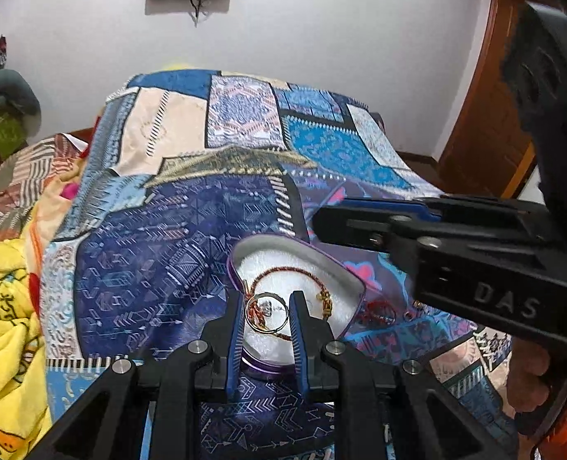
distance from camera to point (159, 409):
2 in.
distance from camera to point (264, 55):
44 in.
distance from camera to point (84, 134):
23 in.
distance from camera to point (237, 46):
41 in.
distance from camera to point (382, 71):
52 in.
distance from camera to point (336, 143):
23 in.
